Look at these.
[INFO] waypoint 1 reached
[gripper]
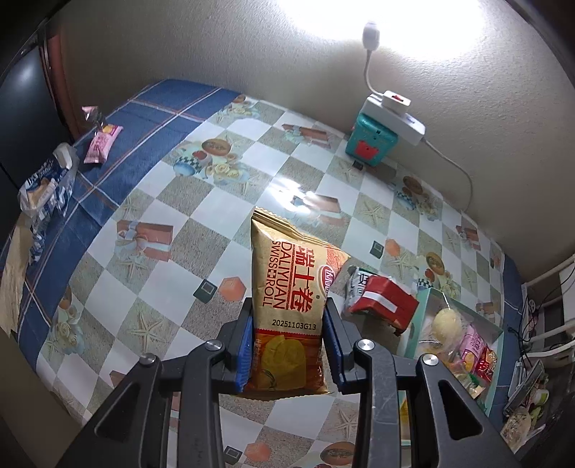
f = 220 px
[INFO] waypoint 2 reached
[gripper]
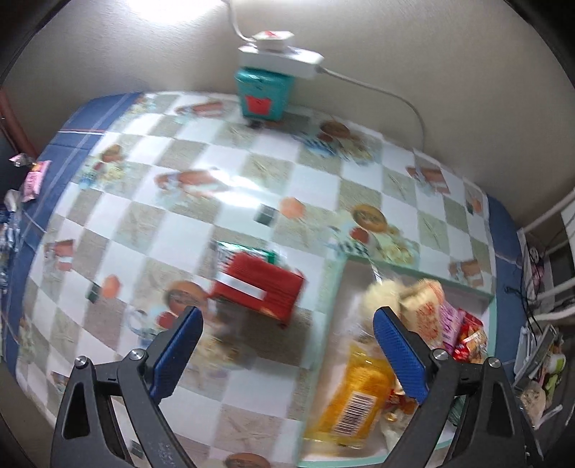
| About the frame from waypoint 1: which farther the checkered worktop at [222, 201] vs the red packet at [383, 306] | the checkered worktop |
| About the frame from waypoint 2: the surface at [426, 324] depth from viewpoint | 147 mm |
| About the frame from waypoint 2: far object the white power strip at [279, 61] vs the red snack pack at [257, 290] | the white power strip |
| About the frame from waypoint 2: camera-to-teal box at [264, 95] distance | 272 mm |
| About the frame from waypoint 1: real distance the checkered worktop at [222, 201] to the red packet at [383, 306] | 242 mm |
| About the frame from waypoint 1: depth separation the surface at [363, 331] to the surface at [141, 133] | 60 mm |
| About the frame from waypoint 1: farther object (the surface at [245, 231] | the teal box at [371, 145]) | the teal box at [371, 145] |
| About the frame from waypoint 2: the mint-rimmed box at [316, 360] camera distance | 205 mm |
